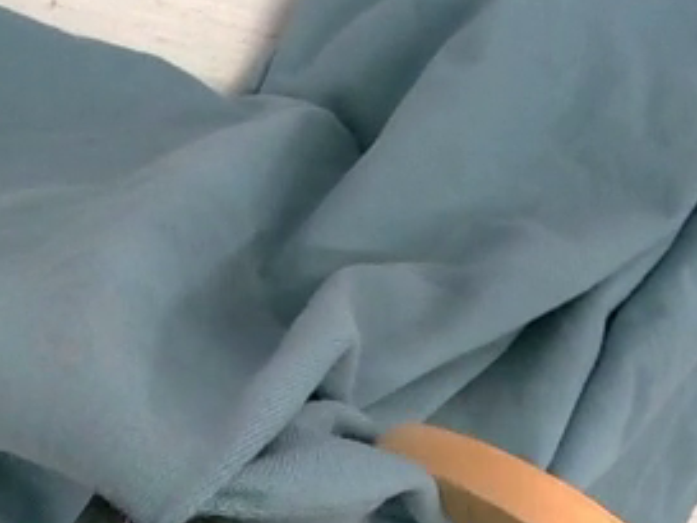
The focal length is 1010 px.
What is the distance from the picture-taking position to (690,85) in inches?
12.36

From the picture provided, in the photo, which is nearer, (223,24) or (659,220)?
(659,220)

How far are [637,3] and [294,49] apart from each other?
0.10 metres

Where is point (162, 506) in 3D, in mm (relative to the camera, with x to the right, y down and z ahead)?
(-23, 30, 119)

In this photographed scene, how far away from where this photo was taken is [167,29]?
32.0cm

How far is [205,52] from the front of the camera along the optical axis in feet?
1.06

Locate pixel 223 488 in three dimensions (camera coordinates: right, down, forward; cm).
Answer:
(-1.7, 3.0, 13.2)

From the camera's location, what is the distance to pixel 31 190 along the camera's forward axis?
265mm

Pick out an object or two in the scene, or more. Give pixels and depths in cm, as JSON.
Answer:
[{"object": "t-shirt", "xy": [246, 192], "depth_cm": 26.2}]

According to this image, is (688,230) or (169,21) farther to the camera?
(169,21)

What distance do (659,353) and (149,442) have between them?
0.599 feet

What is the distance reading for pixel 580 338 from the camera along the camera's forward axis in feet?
0.86

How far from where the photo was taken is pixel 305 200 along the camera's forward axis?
10.90 inches

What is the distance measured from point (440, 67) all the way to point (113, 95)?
0.10 m

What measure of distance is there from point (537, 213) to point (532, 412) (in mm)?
55

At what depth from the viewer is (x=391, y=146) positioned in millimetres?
271

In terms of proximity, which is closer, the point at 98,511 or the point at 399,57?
the point at 98,511

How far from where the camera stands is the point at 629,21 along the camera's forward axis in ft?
1.03
